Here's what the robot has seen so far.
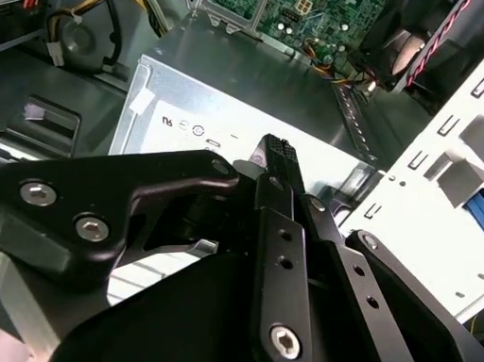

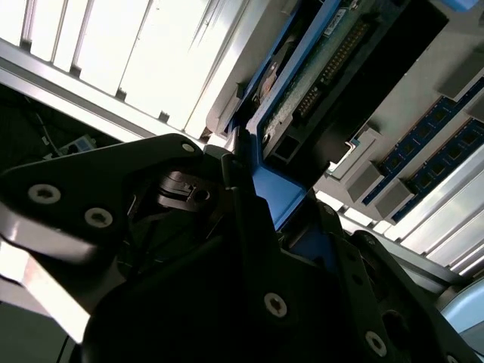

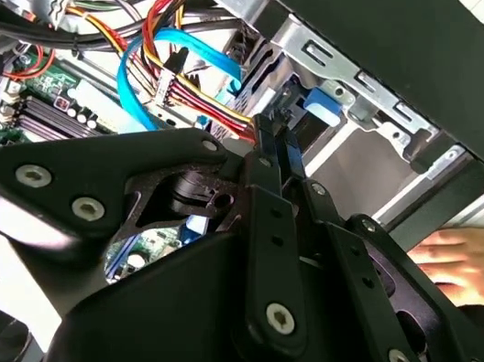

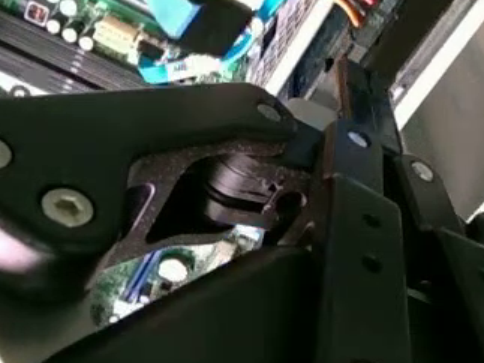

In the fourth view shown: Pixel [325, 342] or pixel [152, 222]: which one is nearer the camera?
pixel [325, 342]

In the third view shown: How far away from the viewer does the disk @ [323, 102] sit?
15.4 centimeters

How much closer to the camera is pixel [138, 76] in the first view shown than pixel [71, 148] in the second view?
99.7 centimeters

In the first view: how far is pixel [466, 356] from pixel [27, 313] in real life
9.3 centimeters

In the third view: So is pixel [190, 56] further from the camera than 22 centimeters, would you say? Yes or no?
yes

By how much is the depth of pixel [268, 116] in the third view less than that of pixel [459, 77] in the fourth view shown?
12.0 centimeters

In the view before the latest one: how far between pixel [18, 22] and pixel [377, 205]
23.0 centimeters

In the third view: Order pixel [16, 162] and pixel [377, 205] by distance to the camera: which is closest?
pixel [16, 162]

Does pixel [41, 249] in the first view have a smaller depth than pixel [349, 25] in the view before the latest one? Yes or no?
yes

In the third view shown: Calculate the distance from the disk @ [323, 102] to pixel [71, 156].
10.7 centimeters

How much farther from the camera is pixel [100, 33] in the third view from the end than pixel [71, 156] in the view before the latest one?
15.0 centimeters

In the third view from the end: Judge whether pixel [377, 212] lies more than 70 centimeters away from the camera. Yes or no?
no

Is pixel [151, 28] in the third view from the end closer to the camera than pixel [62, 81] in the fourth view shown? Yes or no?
yes

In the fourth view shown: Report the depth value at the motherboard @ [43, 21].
31.6 centimeters

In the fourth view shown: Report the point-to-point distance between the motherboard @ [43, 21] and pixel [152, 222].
24.7 centimeters

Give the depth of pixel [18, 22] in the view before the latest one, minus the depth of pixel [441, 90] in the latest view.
-9.4 centimeters

